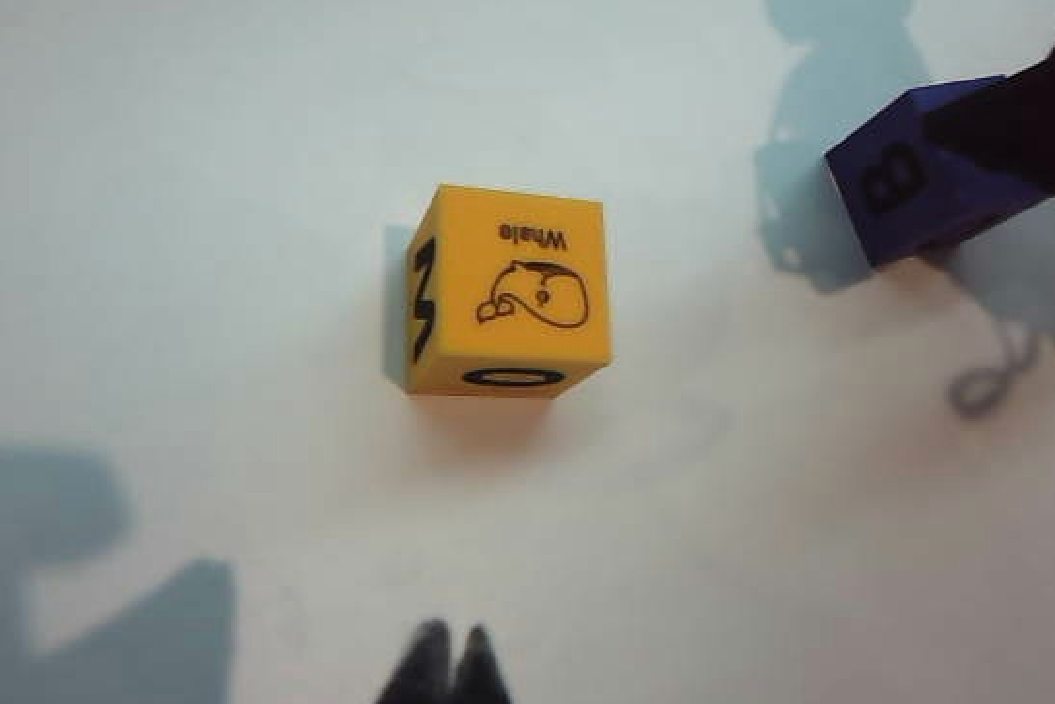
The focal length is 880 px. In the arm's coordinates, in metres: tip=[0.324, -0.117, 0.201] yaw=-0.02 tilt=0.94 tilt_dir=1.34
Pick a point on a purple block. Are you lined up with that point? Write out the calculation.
Purple block: at (916, 198)
Where the gripper would land, going straight down: (330, 674)
Error right in the picture ≈ 0.191 m
Error up in the picture ≈ 0.169 m
Picture right, in the arm's axes = (cos(yaw), sin(yaw)) = (cos(-0.02), sin(-0.02)) = (1.000, -0.020)
Picture up, in the arm's axes = (-sin(yaw), cos(yaw)) = (0.020, 1.000)
Move = error right × picture right + error up × picture up = 0.191 × (1.000, -0.020) + 0.169 × (0.020, 1.000) = (0.194, 0.165) m
Target = tip + move = (0.324, -0.117) + (0.194, 0.165) = (0.518, 0.048) m
Distance to move = √(0.194² + 0.165²) = 0.255 m
Lined up (within 0.02 m)? 0.255 ≥ 0.02, so no
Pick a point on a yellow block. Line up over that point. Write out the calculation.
Yellow block: at (507, 268)
Where the gripper would land, going straight down: (330, 674)
Error right in the picture ≈ 0.032 m
Error up in the picture ≈ 0.107 m
Picture right, in the arm's axes = (cos(yaw), sin(yaw)) = (cos(-0.02), sin(-0.02)) = (1.000, -0.020)
Picture up, in the arm's axes = (-sin(yaw), cos(yaw)) = (0.020, 1.000)
Move = error right × picture right + error up × picture up = 0.032 × (1.000, -0.020) + 0.107 × (0.020, 1.000) = (0.034, 0.106) m
Target = tip + move = (0.324, -0.117) + (0.034, 0.106) = (0.358, -0.011) m
Distance to move = √(0.034² + 0.106²) = 0.111 m
Already lined up (within 0.02 m)? 0.111 ≥ 0.02, so no
